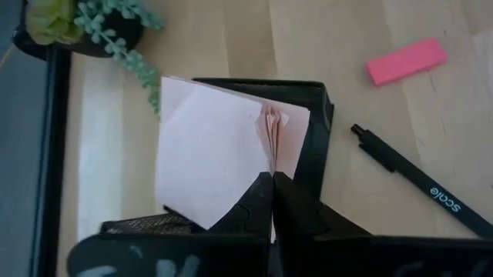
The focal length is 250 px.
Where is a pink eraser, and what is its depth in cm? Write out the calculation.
Location: (414, 58)
Edge pixels: (401, 48), (411, 73)
Apparent size = √((411 - 401)² + (73 - 48)²) = 27 px
Physical size ≈ 2.0 cm
Depth = focal length · physical size / apparent size = 250 · 2.0 / 27 = 18.5 cm
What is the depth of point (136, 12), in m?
0.254
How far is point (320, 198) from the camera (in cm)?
19.1
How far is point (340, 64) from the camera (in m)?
0.200
